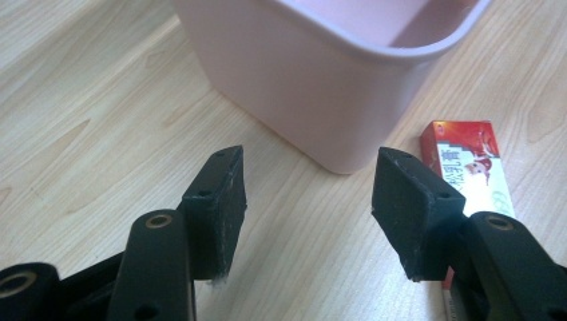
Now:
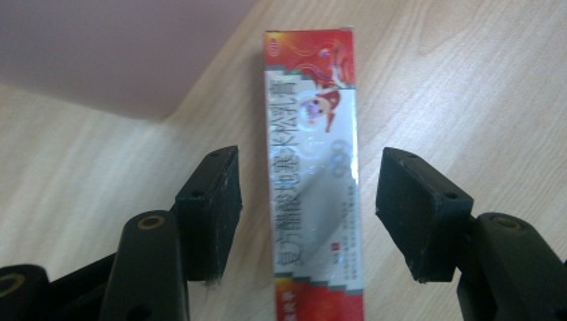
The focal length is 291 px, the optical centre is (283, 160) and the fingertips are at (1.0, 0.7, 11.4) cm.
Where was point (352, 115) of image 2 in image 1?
[502, 176]
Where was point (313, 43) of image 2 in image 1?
[466, 128]
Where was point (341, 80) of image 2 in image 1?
[490, 152]
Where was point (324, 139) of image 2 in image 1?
[485, 190]
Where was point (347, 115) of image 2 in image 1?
[498, 175]
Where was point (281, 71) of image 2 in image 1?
[447, 144]
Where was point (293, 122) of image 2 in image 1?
[461, 177]
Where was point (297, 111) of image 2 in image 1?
[462, 170]
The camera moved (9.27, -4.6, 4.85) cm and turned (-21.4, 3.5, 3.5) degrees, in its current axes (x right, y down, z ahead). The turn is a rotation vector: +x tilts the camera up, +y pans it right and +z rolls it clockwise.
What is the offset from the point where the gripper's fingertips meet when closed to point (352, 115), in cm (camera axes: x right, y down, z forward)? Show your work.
Match in image 1: (502, 176)
Lens distortion: small
Corrected for the turn = (502, 176) rotated by (21.4, -3.5, -3.5) degrees = (484, 52)
Disparity in x = 484 - 352 = 132 px
Pixels from centre = 484 - 283 = 201 px
Depth = (focal length * move right - pixels from centre * move ahead) / disparity = (291 * 9.27 - 201 * 4.85) / 132 = (2697.57 - 974.85) / 132 = 1722.72 / 132 = 13.1 cm
Right of the camera = (x - centre x) * depth / focal length = (352 - 283) * 13.1 / 291 = 3.1 cm
Down from the camera = (y - centre y) * depth / focal length = (115 - 160) * 13.1 / 291 = -2.0 cm
Offset = (right, down, depth) - fingertips = (3.1, -2.0, 13.1) - (1.0, 0.7, 11.4) = (2.1, -2.7, 1.7) cm
Is that point where the fingertips would close? no
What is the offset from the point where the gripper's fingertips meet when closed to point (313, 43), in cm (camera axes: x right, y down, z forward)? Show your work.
Match in image 1: (466, 128)
Lens distortion: small
Corrected for the turn = (466, 128) rotated by (21.4, -3.5, -3.5) degrees = (457, -1)
Disparity in x = 457 - 313 = 144 px
Pixels from centre = 457 - 283 = 174 px
Depth = (focal length * move right - pixels from centre * move ahead) / disparity = (291 * 9.27 - 174 * 4.85) / 144 = (2697.57 - 843.9) / 144 = 1853.67 / 144 = 12.9 cm
Right of the camera = (x - centre x) * depth / focal length = (313 - 283) * 12.9 / 291 = 1.3 cm
Down from the camera = (y - centre y) * depth / focal length = (43 - 160) * 12.9 / 291 = -5.2 cm
Offset = (right, down, depth) - fingertips = (1.3, -5.2, 12.9) - (1.0, 0.7, 11.4) = (0.3, -5.9, 1.5) cm
Is that point where the fingertips would close? no
